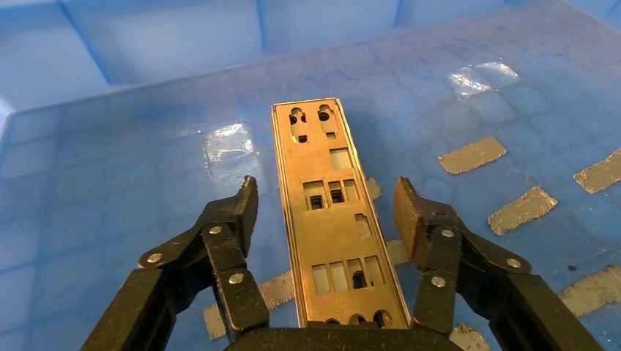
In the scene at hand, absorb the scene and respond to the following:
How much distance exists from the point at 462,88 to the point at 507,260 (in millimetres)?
182

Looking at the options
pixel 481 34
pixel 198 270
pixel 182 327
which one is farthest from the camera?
pixel 481 34

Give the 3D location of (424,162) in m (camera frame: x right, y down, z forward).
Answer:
(0.072, -0.011, 0.203)

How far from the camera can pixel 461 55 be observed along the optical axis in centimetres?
27.1

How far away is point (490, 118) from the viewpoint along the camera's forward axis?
22.7 cm

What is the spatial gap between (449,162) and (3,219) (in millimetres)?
267

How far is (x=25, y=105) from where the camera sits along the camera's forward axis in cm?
23.1

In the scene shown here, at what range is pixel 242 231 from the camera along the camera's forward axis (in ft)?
0.413

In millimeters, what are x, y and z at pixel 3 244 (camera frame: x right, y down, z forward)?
(-167, 36, 172)

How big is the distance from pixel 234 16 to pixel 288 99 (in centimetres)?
7.2

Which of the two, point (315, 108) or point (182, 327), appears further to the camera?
point (315, 108)

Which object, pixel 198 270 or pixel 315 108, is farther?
pixel 315 108

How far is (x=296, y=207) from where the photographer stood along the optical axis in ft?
0.545

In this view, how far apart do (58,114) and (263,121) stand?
0.150 metres

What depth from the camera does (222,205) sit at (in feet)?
0.440

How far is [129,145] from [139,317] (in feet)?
0.544

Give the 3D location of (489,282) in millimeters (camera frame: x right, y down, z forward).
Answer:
(59, 34, 104)

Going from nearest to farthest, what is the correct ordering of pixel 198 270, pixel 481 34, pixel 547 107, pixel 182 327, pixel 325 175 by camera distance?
pixel 198 270
pixel 182 327
pixel 325 175
pixel 547 107
pixel 481 34

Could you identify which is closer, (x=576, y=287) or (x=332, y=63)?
(x=576, y=287)

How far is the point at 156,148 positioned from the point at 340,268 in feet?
0.478

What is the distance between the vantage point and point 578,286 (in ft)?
0.517

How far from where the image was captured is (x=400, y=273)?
16.4 cm

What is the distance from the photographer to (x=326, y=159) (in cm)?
18.4
